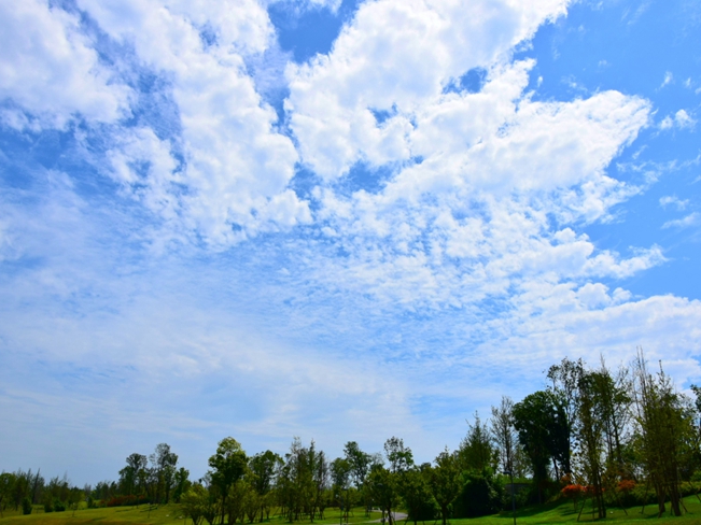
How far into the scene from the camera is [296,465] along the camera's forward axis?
79.0 meters

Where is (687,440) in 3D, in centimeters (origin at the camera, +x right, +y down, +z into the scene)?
(2613, 1385, 3734)

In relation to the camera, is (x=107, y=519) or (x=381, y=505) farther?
(x=107, y=519)

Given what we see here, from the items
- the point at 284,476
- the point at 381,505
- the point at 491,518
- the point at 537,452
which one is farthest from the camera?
the point at 284,476

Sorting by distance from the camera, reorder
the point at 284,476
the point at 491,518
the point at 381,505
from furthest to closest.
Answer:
1. the point at 284,476
2. the point at 491,518
3. the point at 381,505

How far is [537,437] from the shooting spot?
6145cm

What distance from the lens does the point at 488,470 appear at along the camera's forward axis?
5760cm

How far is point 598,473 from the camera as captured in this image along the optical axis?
3839cm

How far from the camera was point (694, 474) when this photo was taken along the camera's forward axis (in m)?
42.6

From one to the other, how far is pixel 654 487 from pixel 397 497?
67.8ft

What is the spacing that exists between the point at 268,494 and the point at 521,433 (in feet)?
118

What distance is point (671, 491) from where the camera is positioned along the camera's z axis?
33.1m

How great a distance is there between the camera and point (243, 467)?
51572mm

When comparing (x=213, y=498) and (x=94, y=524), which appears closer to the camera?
(x=213, y=498)

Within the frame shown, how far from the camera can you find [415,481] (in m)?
40.7

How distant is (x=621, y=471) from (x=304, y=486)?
1669 inches

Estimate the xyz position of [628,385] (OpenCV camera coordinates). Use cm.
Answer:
(2765, 1231, 4799)

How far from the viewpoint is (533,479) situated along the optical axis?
2452 inches

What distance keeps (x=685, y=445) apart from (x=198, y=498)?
4506 cm

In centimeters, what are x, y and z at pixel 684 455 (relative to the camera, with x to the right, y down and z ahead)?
(2396, 1390, 3458)

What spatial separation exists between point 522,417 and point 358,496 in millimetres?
26647

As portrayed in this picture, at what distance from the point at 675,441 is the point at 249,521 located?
58.2 meters
